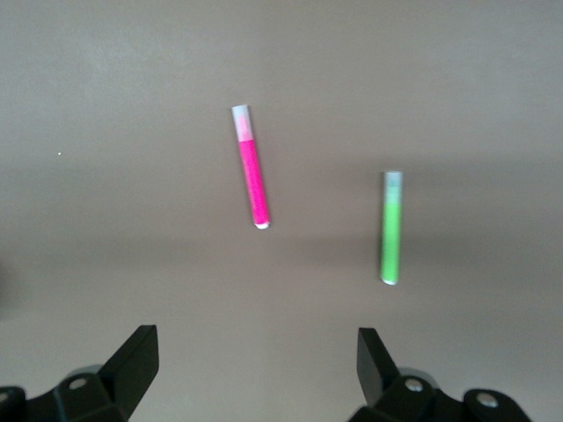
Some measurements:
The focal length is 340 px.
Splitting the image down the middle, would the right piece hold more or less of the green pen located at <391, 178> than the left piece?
more
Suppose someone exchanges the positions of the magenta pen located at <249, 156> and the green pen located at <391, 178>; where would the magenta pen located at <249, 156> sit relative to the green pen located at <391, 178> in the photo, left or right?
right
